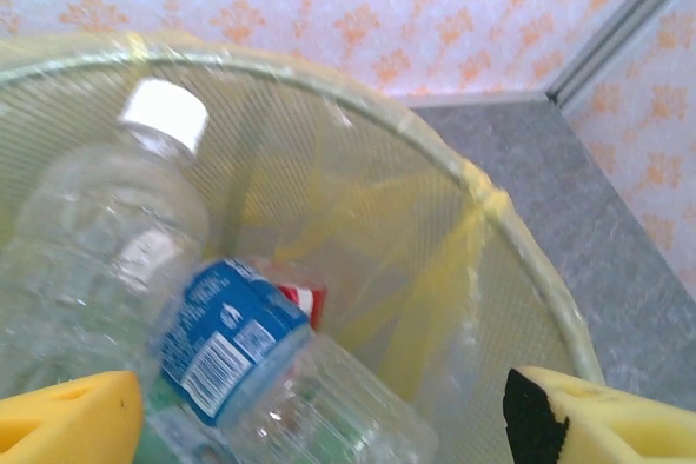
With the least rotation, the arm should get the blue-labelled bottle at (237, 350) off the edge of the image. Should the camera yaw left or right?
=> Right
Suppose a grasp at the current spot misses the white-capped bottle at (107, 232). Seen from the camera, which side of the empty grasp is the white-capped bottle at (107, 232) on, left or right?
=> Left
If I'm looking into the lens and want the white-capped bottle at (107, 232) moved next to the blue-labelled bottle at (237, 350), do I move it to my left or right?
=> Left
